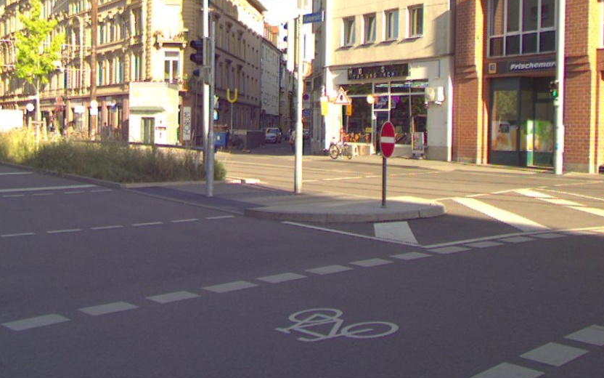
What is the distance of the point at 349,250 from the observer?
9252 mm

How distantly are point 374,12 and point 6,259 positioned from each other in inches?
1189

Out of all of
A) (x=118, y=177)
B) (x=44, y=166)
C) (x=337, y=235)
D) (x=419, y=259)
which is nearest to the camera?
(x=419, y=259)

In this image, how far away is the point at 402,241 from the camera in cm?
999

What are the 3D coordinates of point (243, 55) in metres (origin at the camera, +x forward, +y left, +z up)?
(76.59, 6.26, 13.61)

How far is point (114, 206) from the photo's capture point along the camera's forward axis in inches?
542

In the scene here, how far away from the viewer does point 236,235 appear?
10287mm

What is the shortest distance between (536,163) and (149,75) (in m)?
32.3

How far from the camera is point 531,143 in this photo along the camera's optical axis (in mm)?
31436

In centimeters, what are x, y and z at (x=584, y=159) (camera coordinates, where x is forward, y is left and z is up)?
(2852, -985, 111)

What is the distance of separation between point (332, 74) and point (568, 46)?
43.4 ft

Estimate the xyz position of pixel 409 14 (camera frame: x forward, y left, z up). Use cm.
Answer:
(3423, -477, 774)

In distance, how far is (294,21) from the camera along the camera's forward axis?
16084mm

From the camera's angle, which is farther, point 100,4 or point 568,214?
point 100,4

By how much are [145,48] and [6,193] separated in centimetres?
4153

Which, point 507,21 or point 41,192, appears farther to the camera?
point 507,21

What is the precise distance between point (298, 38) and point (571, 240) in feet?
25.3

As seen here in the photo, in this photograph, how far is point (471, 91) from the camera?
1266 inches

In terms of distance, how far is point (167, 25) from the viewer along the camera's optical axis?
2176 inches

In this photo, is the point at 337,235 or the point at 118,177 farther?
the point at 118,177

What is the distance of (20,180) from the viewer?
18987 millimetres

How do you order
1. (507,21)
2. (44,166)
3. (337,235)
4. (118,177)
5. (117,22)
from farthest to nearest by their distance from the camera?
(117,22), (507,21), (44,166), (118,177), (337,235)

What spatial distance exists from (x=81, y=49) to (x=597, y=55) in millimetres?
49878
